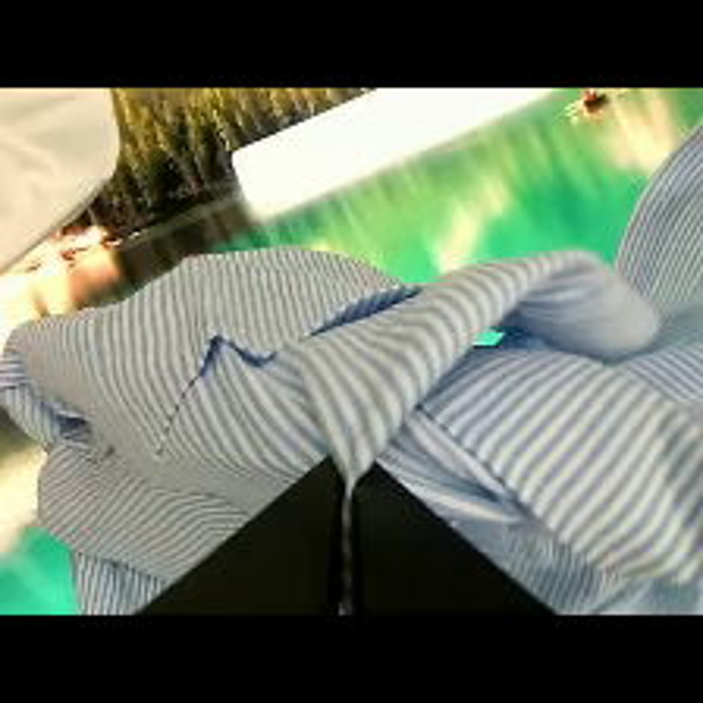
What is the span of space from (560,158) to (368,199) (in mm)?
103

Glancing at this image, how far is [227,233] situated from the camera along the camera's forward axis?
0.408 meters

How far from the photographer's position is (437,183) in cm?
40.8

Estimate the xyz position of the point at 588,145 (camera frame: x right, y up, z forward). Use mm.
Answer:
(137, 115, 396)

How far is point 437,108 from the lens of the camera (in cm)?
41.2

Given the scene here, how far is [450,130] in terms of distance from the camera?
41.1cm

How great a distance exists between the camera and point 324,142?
41.1 centimetres

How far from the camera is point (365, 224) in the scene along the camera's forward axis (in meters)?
0.408

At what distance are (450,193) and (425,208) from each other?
0.016 meters

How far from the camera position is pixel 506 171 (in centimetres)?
40.6

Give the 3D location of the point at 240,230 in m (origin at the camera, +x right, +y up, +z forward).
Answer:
(-0.048, 0.072, 0.408)

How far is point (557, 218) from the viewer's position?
40.2 centimetres

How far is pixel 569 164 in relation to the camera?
39.6 cm

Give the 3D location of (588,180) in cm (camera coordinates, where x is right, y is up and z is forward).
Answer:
(13.7, 9.7, 39.7)

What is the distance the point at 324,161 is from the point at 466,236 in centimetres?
8.7
